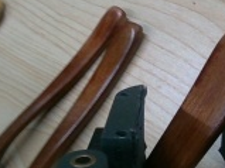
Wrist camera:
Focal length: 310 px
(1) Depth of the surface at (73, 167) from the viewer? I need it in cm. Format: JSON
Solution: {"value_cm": 6.8}
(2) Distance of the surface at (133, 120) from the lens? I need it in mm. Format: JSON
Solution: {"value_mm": 78}
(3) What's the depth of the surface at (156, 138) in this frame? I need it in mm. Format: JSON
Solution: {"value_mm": 127}
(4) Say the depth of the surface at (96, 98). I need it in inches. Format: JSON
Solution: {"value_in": 6.2}
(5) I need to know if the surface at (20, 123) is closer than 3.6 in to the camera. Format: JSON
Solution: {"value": false}
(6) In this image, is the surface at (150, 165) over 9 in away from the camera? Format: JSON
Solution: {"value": false}
